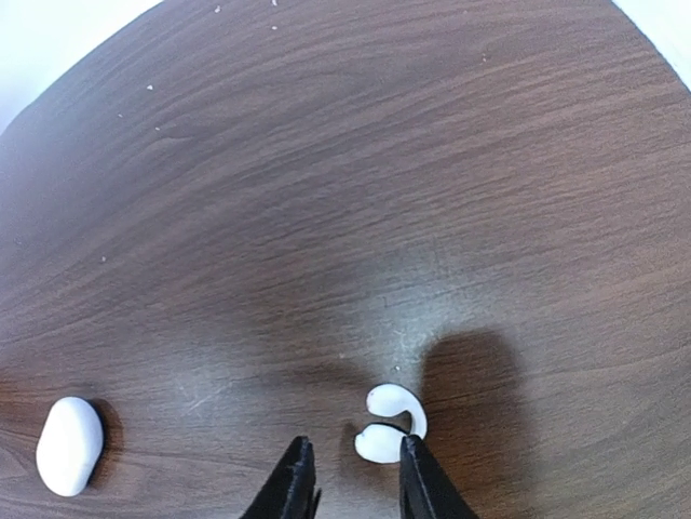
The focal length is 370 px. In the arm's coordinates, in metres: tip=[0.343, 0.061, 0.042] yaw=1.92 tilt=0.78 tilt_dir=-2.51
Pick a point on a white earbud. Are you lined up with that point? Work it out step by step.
White earbud: pixel (378, 443)
Where the gripper would land, going straight down: (381, 436)
Offset right in the image ≈ 0.000 m
Offset up in the image ≈ -0.003 m
Image right, in the arm's axes = (cos(yaw), sin(yaw)) = (cos(1.92), sin(1.92)) = (-0.342, 0.940)
Image up, in the arm's axes = (-sin(yaw), cos(yaw)) = (-0.940, -0.342)
Move = offset right · image right + offset up · image up = 0.000 · (-0.342, 0.940) + (-0.003) · (-0.940, -0.342) = (0.003, 0.001) m
Goal = tip + move = (0.343, 0.061) + (0.003, 0.001) = (0.346, 0.062) m
Length of the move = √(0.003² + 0.001²) = 0.003 m
Lined up (within 0.02 m)? 0.003 < 0.02, so yes
